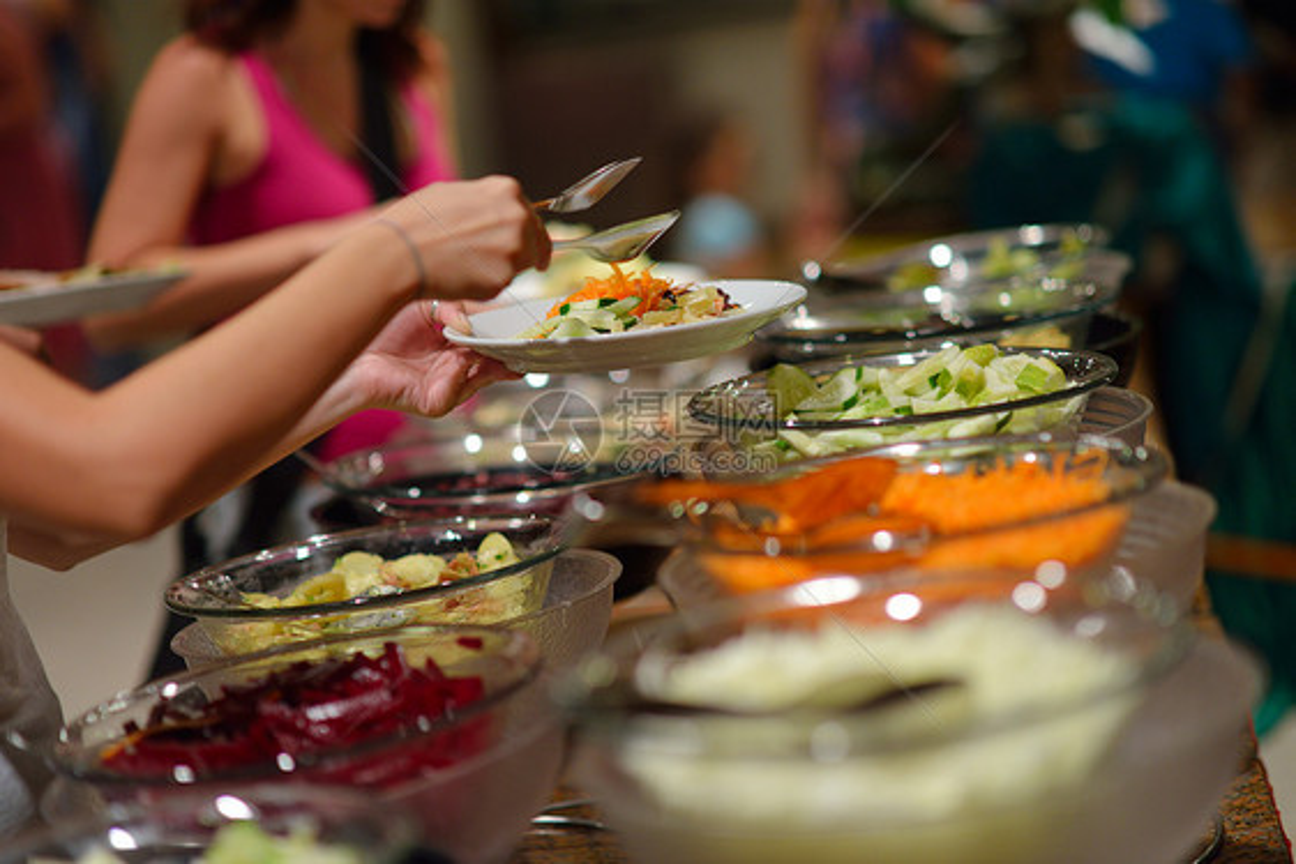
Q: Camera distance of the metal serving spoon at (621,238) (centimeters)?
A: 146.9 centimeters or so.
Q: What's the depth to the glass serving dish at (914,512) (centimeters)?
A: I'd estimate 121.5 centimeters.
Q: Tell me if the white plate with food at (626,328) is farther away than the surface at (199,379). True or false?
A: True
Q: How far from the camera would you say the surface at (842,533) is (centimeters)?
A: It's roughly 120.2 centimeters from the lens.
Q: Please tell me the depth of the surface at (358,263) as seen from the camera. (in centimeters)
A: I'd say 124.0 centimeters.
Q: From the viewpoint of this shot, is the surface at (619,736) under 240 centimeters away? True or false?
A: True
